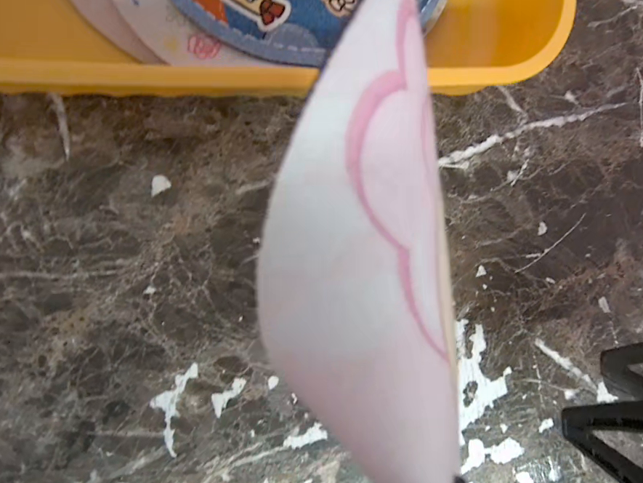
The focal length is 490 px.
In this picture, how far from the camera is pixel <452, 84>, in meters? Maybe 0.225 m.
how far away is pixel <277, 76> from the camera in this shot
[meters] I'd estimate 0.216 m.
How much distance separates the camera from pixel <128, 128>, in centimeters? 28.2 cm or so.
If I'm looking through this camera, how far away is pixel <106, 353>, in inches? The depth is 10.9 in.
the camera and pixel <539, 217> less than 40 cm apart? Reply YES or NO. YES
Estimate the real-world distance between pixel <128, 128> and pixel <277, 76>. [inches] The distance is about 4.1 in.
